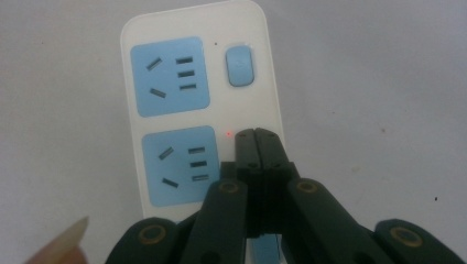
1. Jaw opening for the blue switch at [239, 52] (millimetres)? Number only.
11
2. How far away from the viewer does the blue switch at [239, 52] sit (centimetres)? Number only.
10.8
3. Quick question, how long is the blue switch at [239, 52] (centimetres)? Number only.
1.8
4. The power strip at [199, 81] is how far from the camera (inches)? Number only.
4.3
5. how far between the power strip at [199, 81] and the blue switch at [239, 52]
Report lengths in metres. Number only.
0.022
